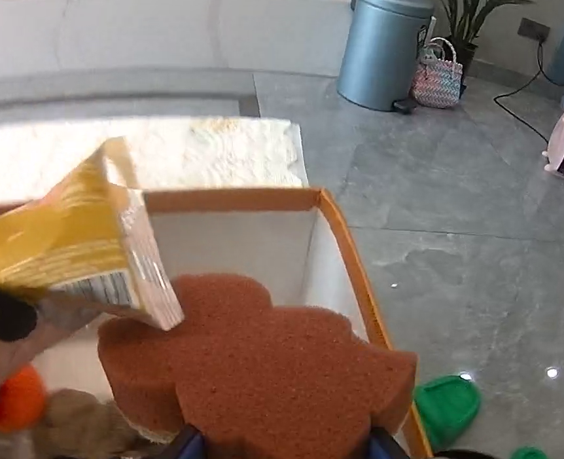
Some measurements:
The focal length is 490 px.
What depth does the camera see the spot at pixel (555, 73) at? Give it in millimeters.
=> The depth of the spot at pixel (555, 73) is 1990 mm.
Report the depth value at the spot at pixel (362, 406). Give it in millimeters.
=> In camera coordinates, the spot at pixel (362, 406) has a depth of 124 mm.
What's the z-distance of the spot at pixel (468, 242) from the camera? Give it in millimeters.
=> The camera sees the spot at pixel (468, 242) at a depth of 1120 mm.
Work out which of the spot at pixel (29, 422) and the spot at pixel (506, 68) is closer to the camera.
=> Between the spot at pixel (29, 422) and the spot at pixel (506, 68), the one closer to the camera is the spot at pixel (29, 422).
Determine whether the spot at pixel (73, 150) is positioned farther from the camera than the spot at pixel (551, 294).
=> No
